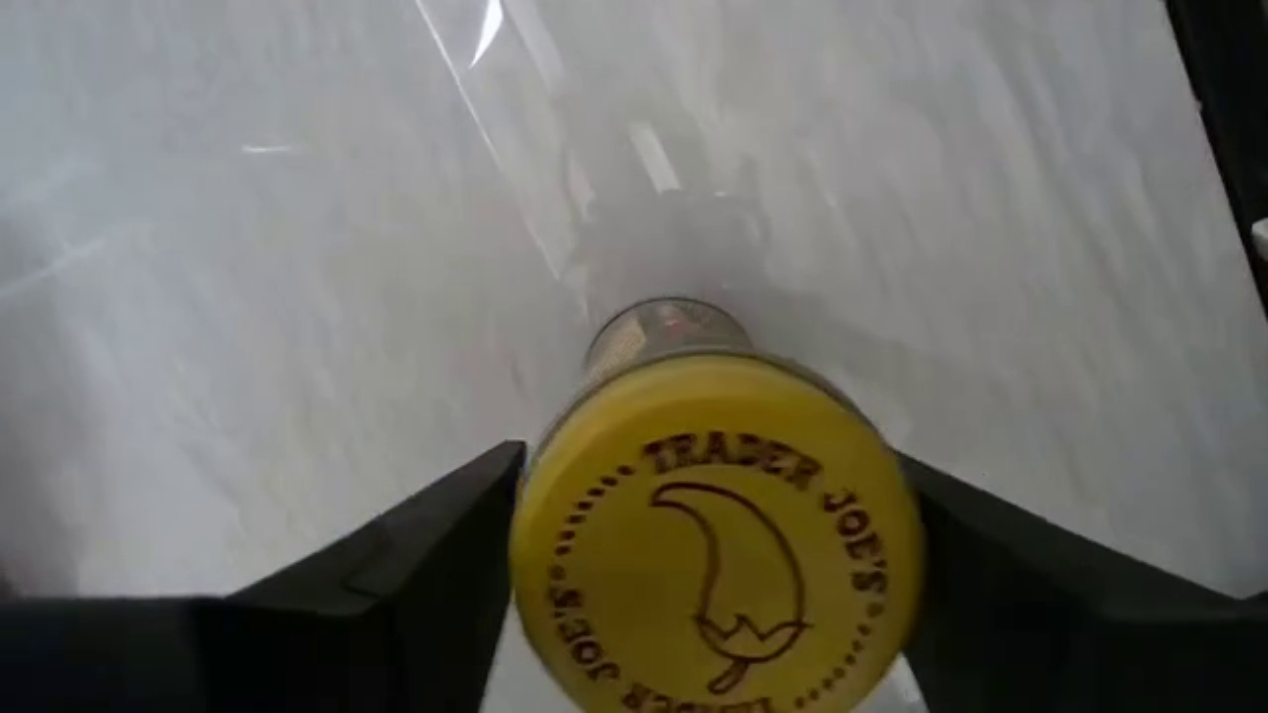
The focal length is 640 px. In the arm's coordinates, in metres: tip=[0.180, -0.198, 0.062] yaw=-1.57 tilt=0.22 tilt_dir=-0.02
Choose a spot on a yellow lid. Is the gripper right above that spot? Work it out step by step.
Yellow lid: at (545, 545)
Going straight down, the gripper lands at: (698, 474)
Gap right in the picture ≈ -0.020 m
Gap up in the picture ≈ 0.005 m (measured in the arm's xy plane; from this camera angle, the point appears below the landing spot)
Picture right, in the arm's axes = (cos(yaw), sin(yaw)) = (cos(-1.57), sin(-1.57)) = (0.001, -1.000)
Picture up, in the arm's axes = (-sin(yaw), cos(yaw)) = (1.000, 0.001)
Move = gap right × picture right + gap up × picture up = -0.020 × (0.001, -1.000) + 0.005 × (1.000, 0.001) = (0.005, 0.020) m
New position = tip + move = (0.180, -0.198) + (0.005, 0.020) = (0.185, -0.178) m
Distance to move = √(0.005² + 0.020²) = 0.021 m
Lined up (within 0.02 m)? 0.021 ≥ 0.02, so no
